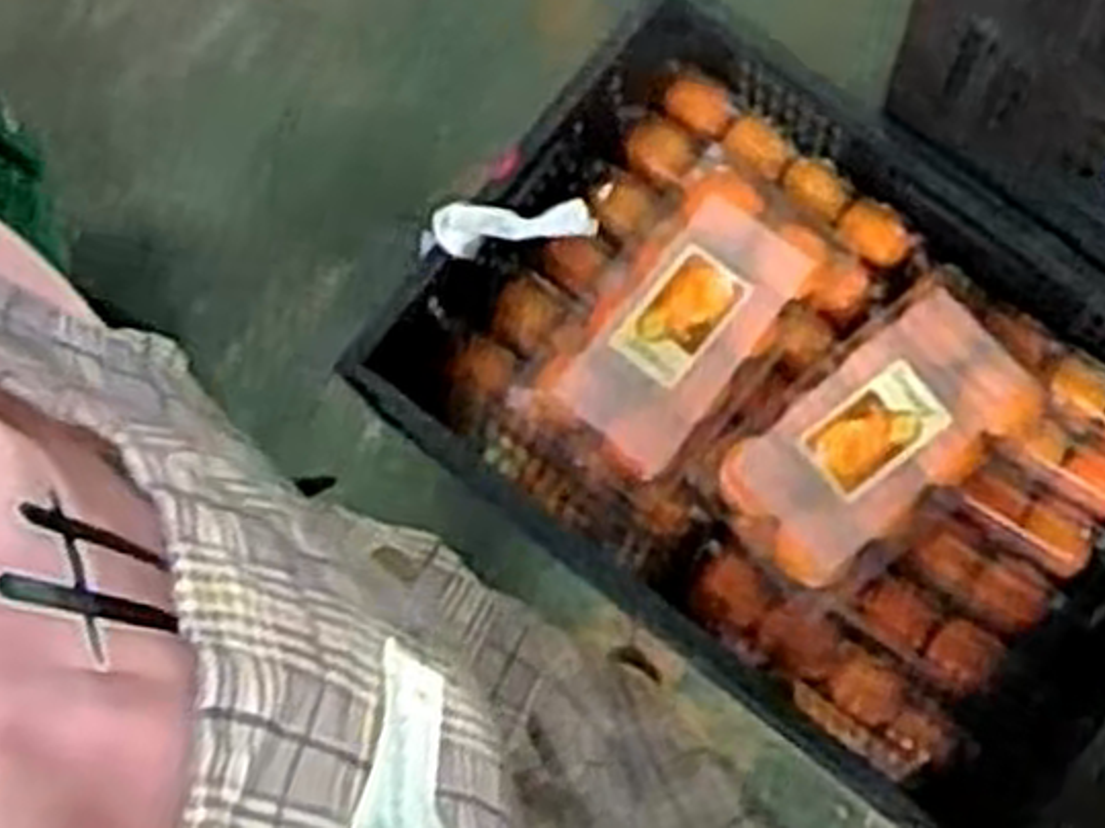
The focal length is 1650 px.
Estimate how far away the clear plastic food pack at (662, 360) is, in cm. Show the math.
Opposite edges: (756, 216), (594, 432)
True size: about 19.3 cm
Size in pixels = sqrt((756 - 594)^2 + (432 - 216)^2) = 270 px
Depth = focal length * true size / size in pixels = 1650 * 19.3 / 270 = 117.9 cm
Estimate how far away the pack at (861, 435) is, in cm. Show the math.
Opposite edges: (750, 552), (997, 340)
True size: about 22.6 cm
Size in pixels = sqrt((997 - 750)^2 + (552 - 340)^2) = 326 px
Depth = focal length * true size / size in pixels = 1650 * 22.6 / 326 = 114.4 cm
